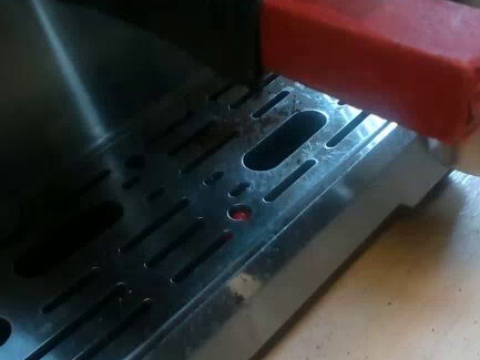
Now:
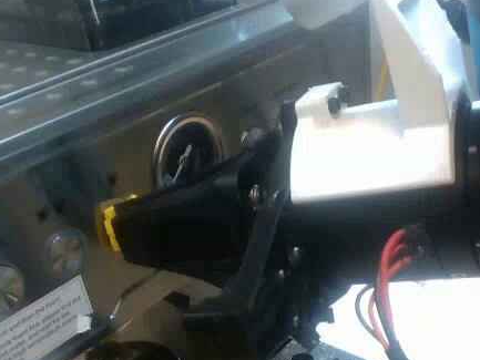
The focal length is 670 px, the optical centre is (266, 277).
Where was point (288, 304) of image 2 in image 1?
out of view
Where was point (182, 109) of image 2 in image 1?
out of view
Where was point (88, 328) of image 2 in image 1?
out of view
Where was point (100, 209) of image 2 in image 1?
out of view
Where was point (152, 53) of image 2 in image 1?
out of view
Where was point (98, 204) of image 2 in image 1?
out of view
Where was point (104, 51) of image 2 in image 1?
out of view
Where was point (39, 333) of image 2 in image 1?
out of view
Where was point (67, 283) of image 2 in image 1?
out of view
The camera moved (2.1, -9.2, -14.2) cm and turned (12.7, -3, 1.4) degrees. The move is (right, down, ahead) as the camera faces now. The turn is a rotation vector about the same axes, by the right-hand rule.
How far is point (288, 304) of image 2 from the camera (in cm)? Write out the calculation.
In image 1: out of view, so can't triangulate
Depth: about 21.6 cm
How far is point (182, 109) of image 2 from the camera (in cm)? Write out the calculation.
In image 1: out of view, so can't triangulate
Depth: about 29.6 cm
